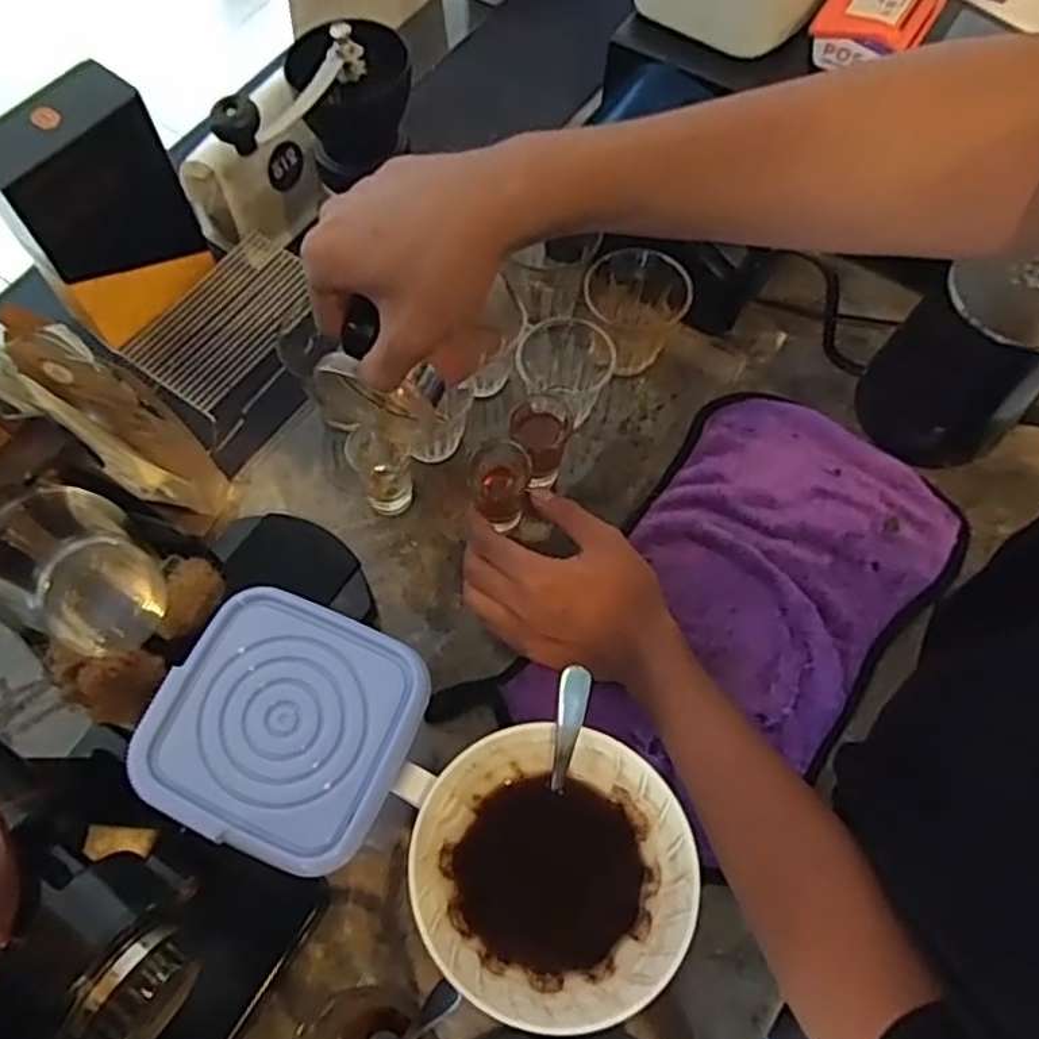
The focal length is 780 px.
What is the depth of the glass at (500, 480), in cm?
53.5
